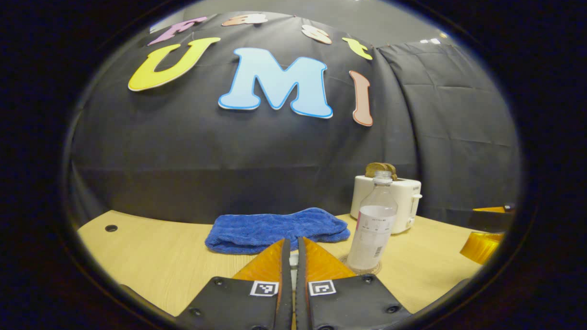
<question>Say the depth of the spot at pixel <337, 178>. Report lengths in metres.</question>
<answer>0.533</answer>
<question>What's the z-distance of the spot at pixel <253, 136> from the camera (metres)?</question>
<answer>0.427</answer>
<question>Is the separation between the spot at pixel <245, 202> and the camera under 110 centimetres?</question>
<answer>Yes.</answer>
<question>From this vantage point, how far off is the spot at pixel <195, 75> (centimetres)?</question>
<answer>34.6</answer>
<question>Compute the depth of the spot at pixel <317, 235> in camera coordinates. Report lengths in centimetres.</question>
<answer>33.1</answer>
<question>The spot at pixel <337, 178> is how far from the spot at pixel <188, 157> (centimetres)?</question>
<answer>49.2</answer>
